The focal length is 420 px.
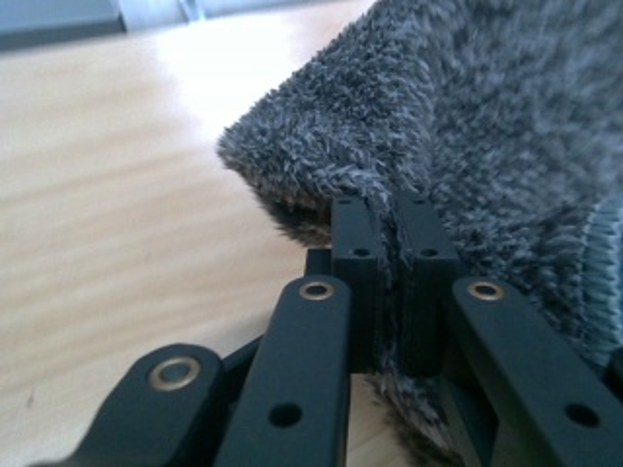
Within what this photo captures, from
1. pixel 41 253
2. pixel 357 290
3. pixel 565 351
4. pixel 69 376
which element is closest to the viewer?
pixel 565 351

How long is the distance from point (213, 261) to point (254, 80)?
0.17 meters

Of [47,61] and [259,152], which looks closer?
[259,152]

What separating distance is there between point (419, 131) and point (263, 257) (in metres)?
0.13

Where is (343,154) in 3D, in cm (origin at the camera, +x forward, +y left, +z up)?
(12.2, -0.9, 2.3)

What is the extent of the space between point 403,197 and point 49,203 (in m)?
0.23

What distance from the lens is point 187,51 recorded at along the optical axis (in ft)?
1.18

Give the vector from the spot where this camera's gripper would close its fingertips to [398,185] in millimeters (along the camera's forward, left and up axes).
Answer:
(9, -9, 9)

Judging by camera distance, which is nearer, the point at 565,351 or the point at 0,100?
the point at 565,351

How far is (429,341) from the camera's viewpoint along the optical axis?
0.08 metres

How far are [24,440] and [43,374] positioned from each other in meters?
0.03

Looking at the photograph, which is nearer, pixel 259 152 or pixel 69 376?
pixel 259 152

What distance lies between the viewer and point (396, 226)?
0.10 meters

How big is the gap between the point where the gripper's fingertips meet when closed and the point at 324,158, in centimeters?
2.4

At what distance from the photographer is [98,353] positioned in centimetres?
20.1

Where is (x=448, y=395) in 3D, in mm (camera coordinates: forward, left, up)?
(73, -25, -29)

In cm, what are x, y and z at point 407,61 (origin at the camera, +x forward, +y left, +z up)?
(13.5, -3.1, 5.6)

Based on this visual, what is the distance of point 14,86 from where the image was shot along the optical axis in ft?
1.08

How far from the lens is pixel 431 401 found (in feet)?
0.28

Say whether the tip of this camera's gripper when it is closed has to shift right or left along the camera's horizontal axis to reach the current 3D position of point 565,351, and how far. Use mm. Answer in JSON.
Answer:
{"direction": "right", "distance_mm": 21}

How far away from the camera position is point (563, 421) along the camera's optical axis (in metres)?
0.05

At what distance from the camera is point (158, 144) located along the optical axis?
0.947ft

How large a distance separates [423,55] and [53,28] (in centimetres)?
168.9

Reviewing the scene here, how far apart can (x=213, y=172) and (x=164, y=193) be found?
0.03 m

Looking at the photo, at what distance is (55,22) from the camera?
144.2 centimetres

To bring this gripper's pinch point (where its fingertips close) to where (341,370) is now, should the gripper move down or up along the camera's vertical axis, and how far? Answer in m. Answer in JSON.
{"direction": "down", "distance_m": 0.023}

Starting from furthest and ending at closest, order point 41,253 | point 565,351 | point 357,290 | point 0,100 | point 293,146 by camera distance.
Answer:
point 0,100
point 41,253
point 293,146
point 357,290
point 565,351
